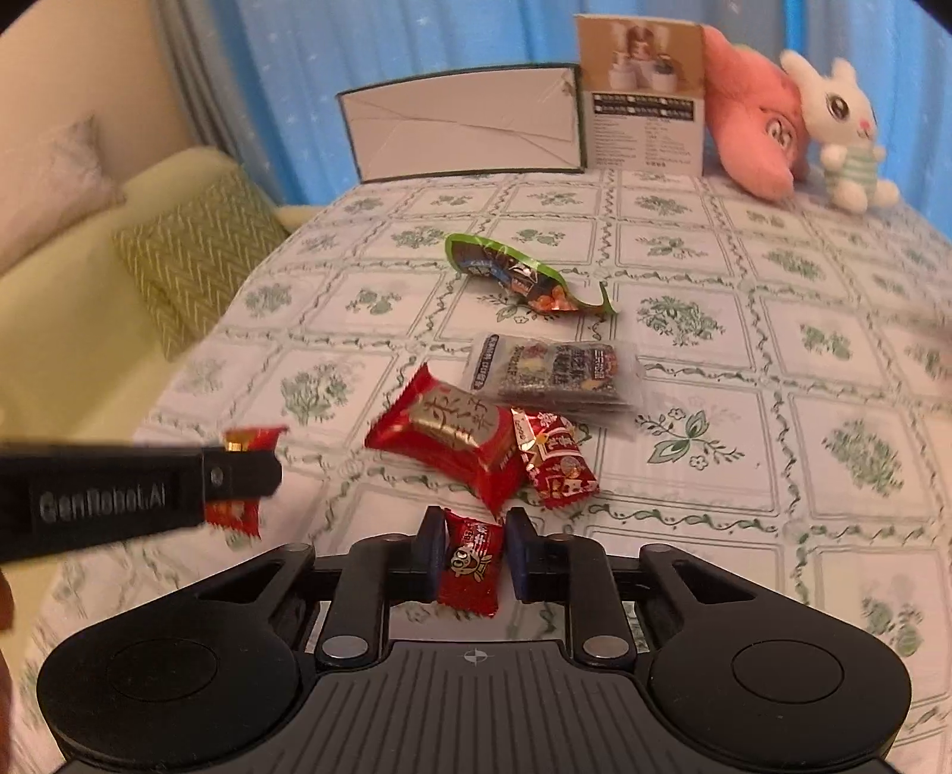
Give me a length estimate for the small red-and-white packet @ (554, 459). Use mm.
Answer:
about 41 millimetres
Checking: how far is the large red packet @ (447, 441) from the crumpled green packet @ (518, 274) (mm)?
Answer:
about 128 millimetres
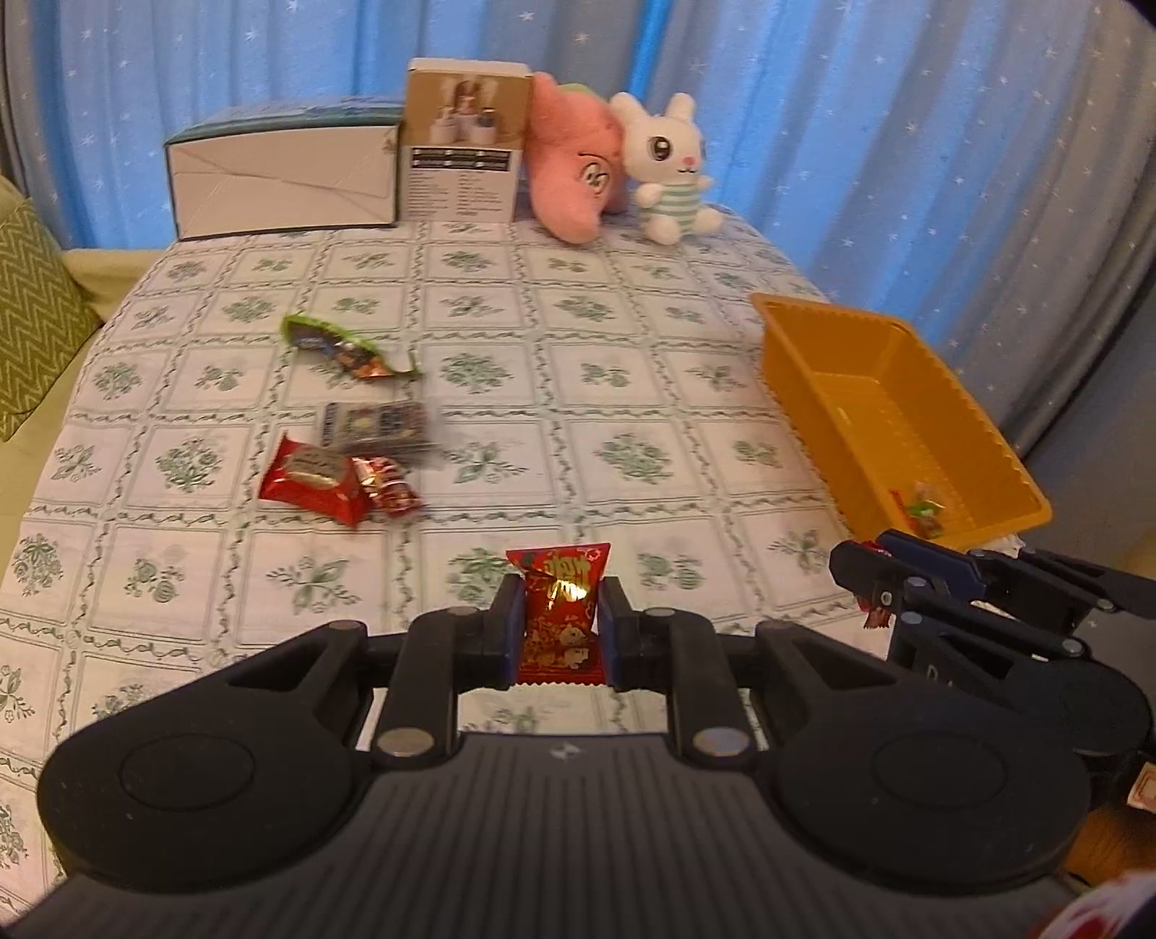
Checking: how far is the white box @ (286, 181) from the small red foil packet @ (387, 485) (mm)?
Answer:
about 409 millimetres
